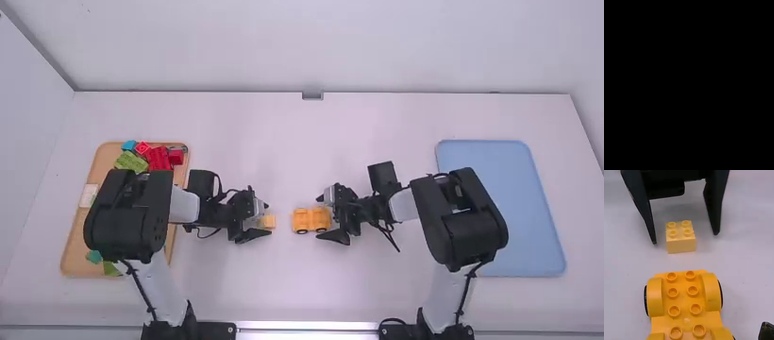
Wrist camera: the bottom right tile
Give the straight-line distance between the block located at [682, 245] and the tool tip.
approximately 11.0 cm
